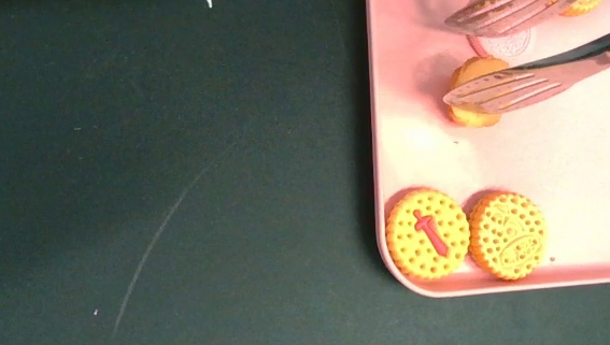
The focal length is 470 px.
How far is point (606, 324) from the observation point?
28.6cm

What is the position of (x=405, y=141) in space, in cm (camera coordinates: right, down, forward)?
(5.6, -1.8, 26.1)

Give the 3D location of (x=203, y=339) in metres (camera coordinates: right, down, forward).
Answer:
(-0.049, 0.080, 0.229)

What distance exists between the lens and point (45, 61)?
220 millimetres

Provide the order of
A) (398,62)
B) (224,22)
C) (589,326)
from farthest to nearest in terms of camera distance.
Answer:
(589,326)
(398,62)
(224,22)

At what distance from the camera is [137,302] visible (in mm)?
223

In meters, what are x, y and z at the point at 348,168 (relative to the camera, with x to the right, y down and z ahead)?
(0.023, -0.003, 0.254)

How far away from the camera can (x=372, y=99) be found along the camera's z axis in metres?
0.247

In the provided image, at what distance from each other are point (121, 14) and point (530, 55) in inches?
9.45

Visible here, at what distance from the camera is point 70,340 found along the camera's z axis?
0.704ft

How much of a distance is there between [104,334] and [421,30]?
23.0 cm

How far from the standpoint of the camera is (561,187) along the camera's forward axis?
284mm

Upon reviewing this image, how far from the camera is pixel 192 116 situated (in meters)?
0.235

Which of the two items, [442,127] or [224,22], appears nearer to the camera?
[224,22]

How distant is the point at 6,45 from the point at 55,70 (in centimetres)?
2.4

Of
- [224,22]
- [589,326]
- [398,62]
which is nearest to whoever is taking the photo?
[224,22]

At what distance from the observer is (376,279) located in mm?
252

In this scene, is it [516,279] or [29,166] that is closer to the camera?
[29,166]

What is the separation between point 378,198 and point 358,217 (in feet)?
0.056

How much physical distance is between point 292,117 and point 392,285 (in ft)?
0.343

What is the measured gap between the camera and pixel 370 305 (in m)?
0.251

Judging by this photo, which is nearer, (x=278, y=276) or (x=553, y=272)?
(x=278, y=276)

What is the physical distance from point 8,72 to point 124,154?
0.065 meters
